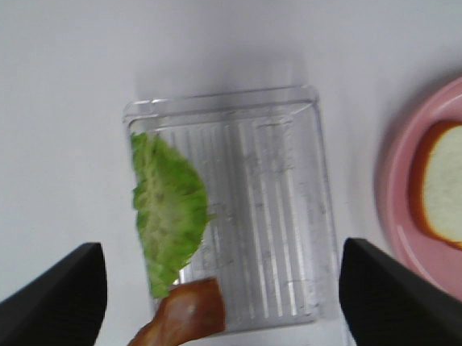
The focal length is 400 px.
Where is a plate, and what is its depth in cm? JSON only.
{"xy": [450, 268], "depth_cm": 32.6}
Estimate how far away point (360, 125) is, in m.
0.32
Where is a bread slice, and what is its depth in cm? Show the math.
Position in the image: (444, 191)
Edges: (445, 121), (445, 240)
Size in pixels = 240 − 121 = 119 px
Real size ≈ 9.2 cm
Depth = focal length × real size / size in pixels = 400 × 9.2 / 119 = 30.9 cm
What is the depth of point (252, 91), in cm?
31.6
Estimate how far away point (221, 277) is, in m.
0.32
